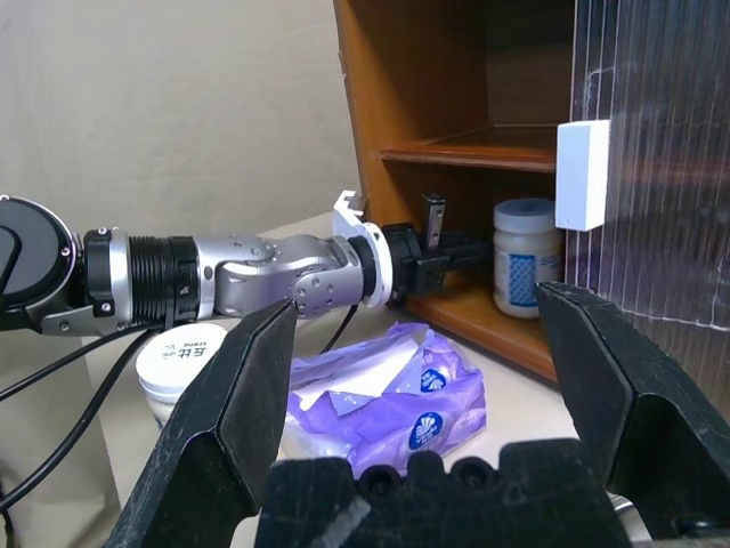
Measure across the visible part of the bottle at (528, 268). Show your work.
Actual size ≈ 9.7 cm
Opposite edges: (528, 199), (528, 317)
Size in the image = 317 - 199 = 118 px
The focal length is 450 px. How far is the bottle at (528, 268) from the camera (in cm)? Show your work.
Distance = focal length * actual size / size in the image = 450 * 9.7 / 118 = 37.0 cm
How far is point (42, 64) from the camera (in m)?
0.699
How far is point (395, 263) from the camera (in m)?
0.342
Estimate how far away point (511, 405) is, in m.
0.320
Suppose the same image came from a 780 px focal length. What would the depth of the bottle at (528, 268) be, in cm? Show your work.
Distance = focal length * actual size / size in the image = 780 * 9.7 / 118 = 64.1 cm
